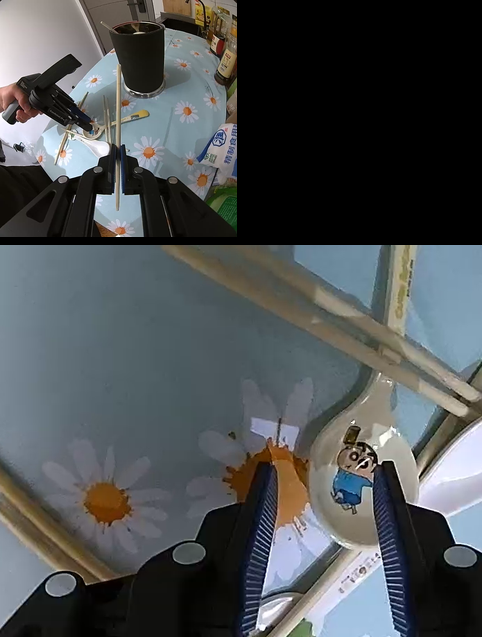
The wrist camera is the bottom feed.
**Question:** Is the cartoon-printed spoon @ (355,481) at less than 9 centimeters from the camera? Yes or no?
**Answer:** no

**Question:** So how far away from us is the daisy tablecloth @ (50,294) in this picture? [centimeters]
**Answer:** 11 centimeters

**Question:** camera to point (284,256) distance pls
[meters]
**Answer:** 0.12 meters

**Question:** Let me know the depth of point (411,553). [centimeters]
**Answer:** 8 centimeters

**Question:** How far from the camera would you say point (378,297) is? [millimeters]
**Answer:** 135 millimeters

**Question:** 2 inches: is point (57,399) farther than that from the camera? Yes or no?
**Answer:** yes

